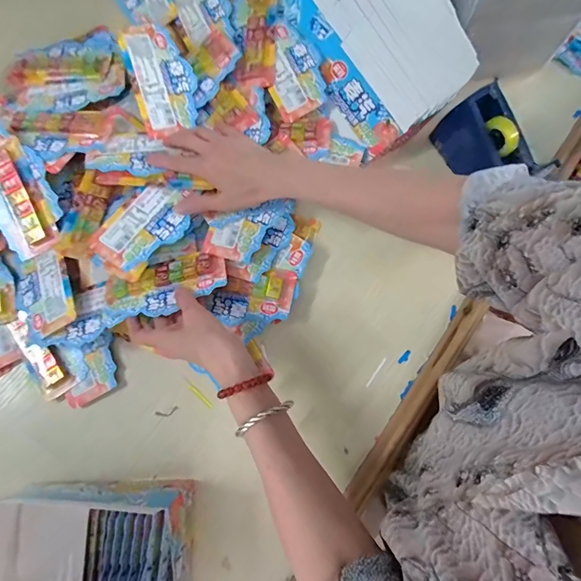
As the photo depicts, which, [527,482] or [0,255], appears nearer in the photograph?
[527,482]

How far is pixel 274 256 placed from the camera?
0.452 metres

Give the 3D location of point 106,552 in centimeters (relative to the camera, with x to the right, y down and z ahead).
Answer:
(-17.7, 25.3, 35.2)

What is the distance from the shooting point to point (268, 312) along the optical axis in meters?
0.438

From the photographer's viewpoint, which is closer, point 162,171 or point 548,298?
point 548,298

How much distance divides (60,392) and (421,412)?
0.432m

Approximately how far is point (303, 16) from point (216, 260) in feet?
1.175

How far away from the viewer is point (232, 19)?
0.504m

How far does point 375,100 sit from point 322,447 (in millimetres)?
432

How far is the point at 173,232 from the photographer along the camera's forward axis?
42.7 centimetres

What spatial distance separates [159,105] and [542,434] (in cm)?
52.0

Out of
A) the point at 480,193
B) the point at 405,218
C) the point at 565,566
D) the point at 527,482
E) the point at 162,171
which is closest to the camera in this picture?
the point at 565,566

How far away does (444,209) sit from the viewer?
0.340 meters

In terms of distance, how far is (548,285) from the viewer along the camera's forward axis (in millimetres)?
251

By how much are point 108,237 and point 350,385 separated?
332 mm

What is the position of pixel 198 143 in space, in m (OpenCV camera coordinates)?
(-0.109, -0.173, 0.429)

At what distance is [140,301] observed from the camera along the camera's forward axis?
41.9cm

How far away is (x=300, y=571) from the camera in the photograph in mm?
304

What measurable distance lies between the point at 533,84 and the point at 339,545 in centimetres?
63.0

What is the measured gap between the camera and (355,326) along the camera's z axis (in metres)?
0.460

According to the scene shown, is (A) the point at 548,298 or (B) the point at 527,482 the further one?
(A) the point at 548,298

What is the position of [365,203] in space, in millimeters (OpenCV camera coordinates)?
(77, -89, 377)

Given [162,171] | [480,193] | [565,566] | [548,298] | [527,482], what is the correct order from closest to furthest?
1. [565,566]
2. [527,482]
3. [548,298]
4. [480,193]
5. [162,171]
